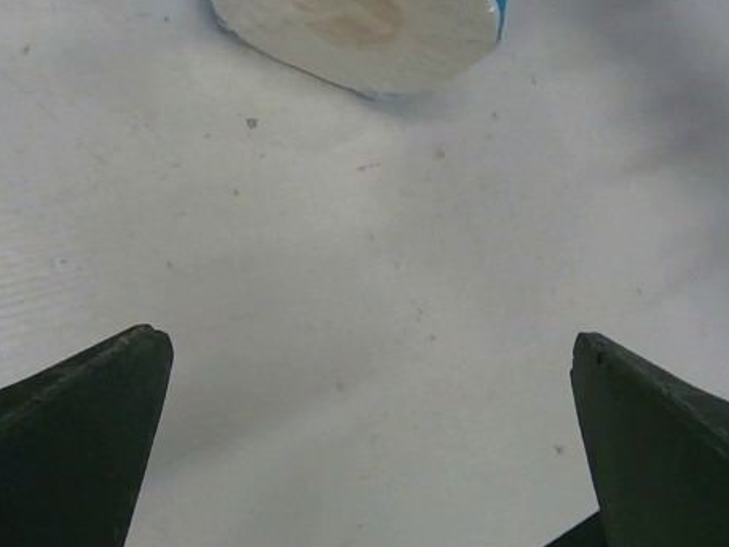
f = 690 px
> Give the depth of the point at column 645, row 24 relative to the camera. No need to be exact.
around 42 centimetres
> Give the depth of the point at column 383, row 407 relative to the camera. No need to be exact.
around 30 centimetres
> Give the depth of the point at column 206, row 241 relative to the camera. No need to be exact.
around 27 centimetres
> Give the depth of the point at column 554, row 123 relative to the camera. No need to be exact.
around 37 centimetres
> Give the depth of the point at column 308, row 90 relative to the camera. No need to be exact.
around 30 centimetres
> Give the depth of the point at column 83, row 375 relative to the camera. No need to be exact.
around 11 centimetres
